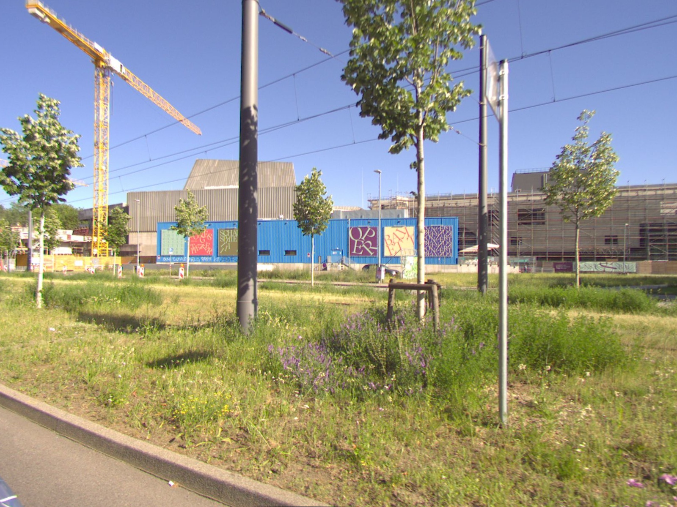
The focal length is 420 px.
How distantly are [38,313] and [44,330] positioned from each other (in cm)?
215

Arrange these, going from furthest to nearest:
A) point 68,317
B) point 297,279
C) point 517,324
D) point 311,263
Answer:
1. point 311,263
2. point 297,279
3. point 68,317
4. point 517,324

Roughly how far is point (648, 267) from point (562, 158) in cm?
8513

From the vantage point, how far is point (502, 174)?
355 centimetres

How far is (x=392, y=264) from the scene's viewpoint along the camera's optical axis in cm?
6321

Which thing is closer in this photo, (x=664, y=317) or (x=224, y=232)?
(x=664, y=317)

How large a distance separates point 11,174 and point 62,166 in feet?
4.81

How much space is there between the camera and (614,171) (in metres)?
14.4

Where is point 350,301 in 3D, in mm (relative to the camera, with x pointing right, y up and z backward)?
(403, -1646, -14824)

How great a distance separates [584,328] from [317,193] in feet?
54.2

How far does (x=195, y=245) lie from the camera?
68.8 metres

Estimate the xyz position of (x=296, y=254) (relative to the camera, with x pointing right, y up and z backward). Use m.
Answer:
(-6.63, -0.11, -65.71)

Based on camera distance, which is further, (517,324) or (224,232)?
(224,232)

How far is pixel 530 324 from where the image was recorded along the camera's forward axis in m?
5.06

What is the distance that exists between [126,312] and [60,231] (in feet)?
117

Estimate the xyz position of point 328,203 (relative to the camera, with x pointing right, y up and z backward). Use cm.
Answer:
(-52, 245, -2126)

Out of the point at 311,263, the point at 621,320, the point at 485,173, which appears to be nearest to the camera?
the point at 621,320

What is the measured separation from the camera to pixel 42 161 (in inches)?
452

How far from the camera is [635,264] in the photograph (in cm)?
8397

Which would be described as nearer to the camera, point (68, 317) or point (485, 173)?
point (68, 317)

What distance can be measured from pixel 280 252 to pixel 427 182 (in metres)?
61.5

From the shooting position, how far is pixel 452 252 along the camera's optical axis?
61746 mm

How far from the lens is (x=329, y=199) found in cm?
2185
